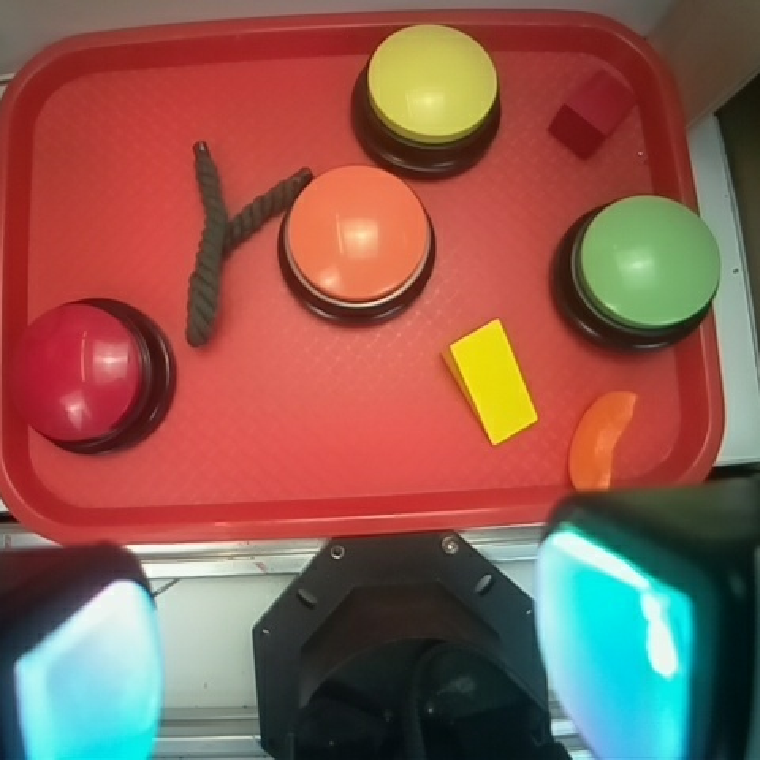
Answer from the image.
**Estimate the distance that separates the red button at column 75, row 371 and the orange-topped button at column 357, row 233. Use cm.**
15.4 cm.

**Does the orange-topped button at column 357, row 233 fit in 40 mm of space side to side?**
No.

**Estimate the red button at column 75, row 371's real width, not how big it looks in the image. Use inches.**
2.6 in.

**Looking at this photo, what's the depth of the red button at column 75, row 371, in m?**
0.251 m.

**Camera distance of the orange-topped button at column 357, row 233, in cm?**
25.7 cm.

